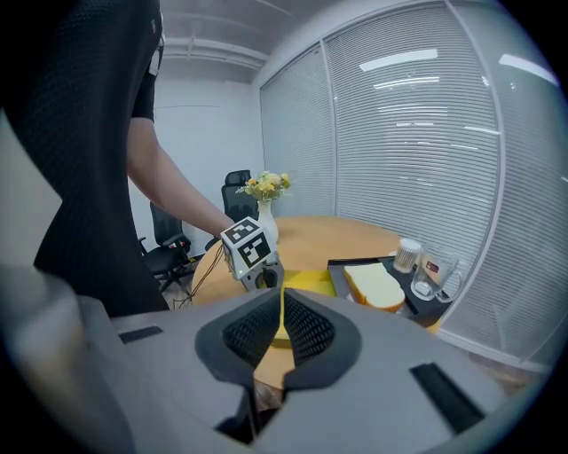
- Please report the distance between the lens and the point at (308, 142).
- 113.8 centimeters.
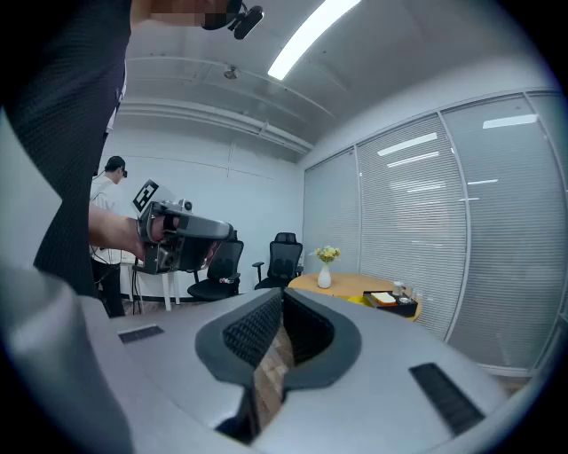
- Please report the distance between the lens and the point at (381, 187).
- 127.7 centimeters.
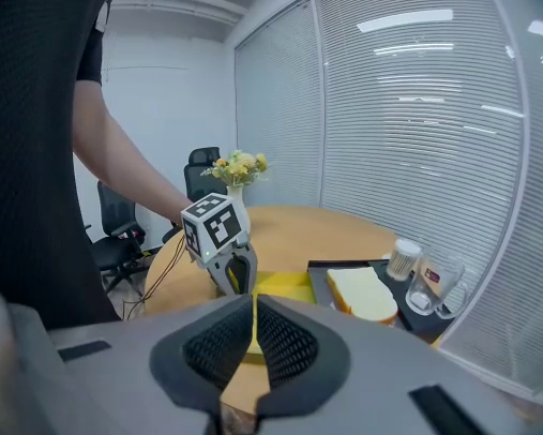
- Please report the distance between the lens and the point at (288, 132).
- 120.2 centimeters.
